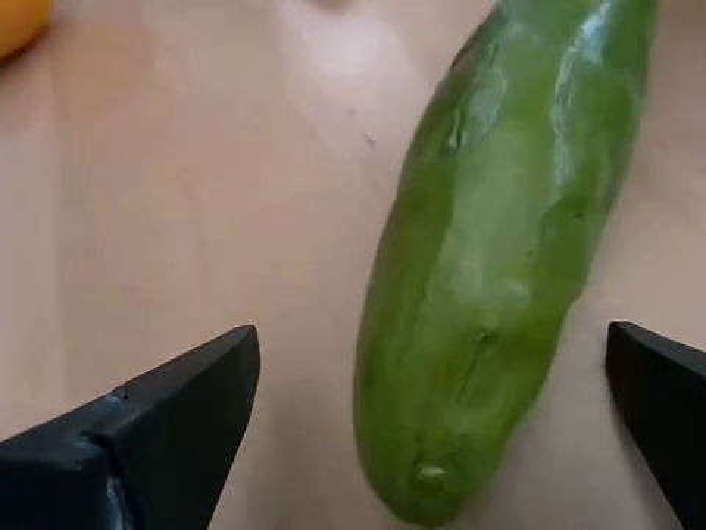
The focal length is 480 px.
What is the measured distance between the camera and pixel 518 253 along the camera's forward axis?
9.1cm

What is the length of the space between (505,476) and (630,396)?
0.032m

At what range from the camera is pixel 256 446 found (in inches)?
4.88

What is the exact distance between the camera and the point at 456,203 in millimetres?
95

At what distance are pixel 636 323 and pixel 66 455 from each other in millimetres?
113

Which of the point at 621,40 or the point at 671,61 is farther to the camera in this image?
the point at 671,61

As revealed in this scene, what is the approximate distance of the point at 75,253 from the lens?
0.176m

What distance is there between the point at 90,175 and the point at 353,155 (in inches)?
4.26

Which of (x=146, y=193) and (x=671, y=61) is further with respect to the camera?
(x=146, y=193)

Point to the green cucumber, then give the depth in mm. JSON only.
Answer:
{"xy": [506, 251], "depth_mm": 91}

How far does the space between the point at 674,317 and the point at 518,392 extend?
4.9cm

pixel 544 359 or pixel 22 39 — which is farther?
pixel 22 39

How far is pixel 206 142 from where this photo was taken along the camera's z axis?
7.20 inches

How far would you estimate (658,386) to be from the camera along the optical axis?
3.34 inches

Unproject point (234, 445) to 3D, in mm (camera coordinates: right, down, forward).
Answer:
(-23, 35, 94)

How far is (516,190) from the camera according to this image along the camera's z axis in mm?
95

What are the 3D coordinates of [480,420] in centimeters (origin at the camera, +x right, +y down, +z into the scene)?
(2.4, 2.9, 8.7)

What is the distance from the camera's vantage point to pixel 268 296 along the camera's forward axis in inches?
5.64
